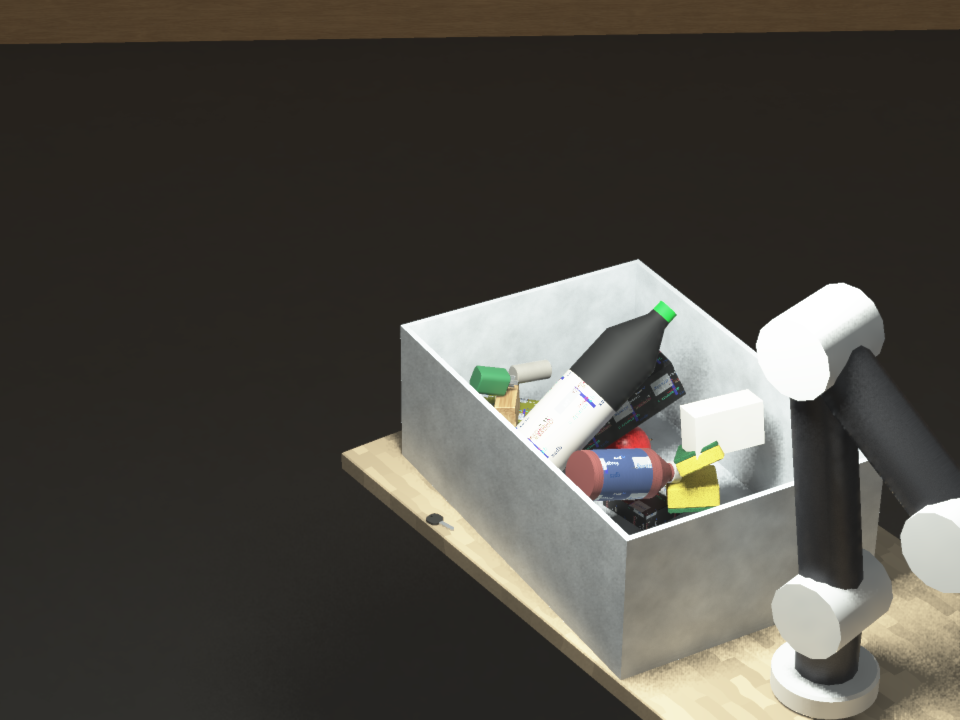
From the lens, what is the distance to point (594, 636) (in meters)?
3.220

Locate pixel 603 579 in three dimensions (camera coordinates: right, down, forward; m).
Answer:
(0.157, 0.280, 3.155)

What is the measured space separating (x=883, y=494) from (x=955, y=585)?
2.099m

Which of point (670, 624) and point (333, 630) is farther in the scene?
point (333, 630)

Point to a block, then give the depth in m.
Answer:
[723,422], 3.360 m

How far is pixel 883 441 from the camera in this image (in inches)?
113.86

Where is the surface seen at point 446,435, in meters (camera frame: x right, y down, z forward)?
(-0.047, 0.106, 3.473)

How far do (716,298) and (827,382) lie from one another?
2744 mm

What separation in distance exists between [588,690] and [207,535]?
0.863m

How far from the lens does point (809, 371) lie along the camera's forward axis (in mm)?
2901

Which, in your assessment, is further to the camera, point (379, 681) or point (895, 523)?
point (895, 523)

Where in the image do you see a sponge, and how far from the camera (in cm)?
[694, 492], 340.6 cm

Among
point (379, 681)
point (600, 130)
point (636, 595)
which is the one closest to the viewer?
point (636, 595)

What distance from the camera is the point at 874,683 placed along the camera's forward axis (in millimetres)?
3131

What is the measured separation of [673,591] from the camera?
3157 millimetres

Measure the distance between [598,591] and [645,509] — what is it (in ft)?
1.007

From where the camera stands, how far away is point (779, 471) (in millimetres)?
3469

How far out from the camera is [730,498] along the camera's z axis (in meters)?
3.534

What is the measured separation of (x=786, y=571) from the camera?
324.9 cm
